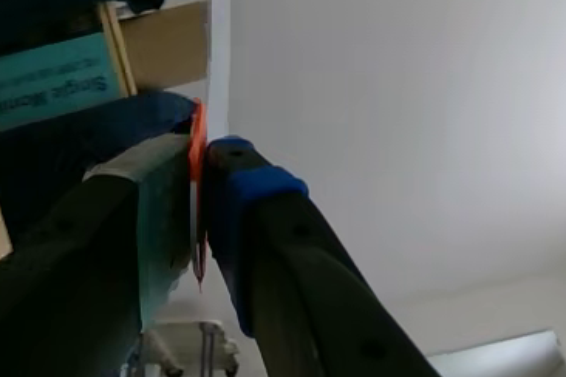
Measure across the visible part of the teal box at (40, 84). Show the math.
Physical size ≈ 6.5 cm
Endpoints: (31, 50), (50, 118)
Apparent size = √((50 - 31)² + (118 - 50)²) = 71 px
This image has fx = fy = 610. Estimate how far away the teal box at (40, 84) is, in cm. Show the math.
Depth = focal length × physical size / apparent size = 610 × 6.5 / 71 = 55.8 cm
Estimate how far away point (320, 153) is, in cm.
147.6
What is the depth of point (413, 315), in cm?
234.1
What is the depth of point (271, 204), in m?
0.101
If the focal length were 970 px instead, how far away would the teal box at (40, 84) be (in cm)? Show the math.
Depth = focal length × physical size / apparent size = 970 × 6.5 / 71 = 88.8 cm
